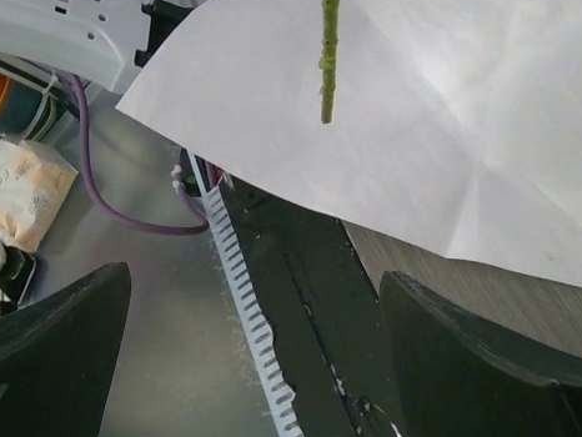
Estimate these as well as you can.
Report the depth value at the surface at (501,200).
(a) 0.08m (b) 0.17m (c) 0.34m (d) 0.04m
(c) 0.34m
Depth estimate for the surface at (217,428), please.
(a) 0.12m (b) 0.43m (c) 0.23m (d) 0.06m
(b) 0.43m
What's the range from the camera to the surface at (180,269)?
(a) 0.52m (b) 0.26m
(a) 0.52m
